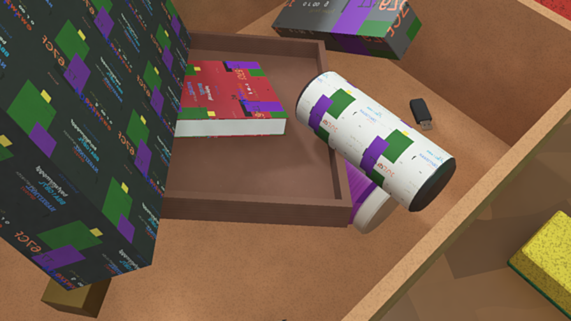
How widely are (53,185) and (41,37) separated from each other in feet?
0.242

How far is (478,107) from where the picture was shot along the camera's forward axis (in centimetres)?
54.8

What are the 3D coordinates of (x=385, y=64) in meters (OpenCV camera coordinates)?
(0.131, -0.126, 0.614)

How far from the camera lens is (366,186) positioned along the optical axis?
1.413 feet

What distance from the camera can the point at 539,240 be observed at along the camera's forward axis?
448mm

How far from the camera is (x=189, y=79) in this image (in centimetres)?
43.3

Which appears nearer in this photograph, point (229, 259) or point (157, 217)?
point (157, 217)

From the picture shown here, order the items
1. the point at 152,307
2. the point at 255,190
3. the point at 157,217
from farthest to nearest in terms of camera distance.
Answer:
the point at 152,307, the point at 255,190, the point at 157,217

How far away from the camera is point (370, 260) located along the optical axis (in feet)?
1.561

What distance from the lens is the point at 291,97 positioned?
18.84 inches

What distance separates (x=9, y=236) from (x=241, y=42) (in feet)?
1.154

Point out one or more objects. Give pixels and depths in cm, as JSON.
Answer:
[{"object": "can", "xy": [375, 141], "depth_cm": 35.7}, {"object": "plug", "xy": [421, 114], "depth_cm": 55.9}, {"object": "box", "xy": [352, 25], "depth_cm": 50.1}]

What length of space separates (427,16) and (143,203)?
0.395 m

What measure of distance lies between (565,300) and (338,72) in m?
0.356

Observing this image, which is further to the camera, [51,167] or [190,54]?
[190,54]

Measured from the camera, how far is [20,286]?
1.517 feet

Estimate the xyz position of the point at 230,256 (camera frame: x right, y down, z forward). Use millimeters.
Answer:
(-56, 99, 478)

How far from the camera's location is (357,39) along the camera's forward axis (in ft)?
1.638
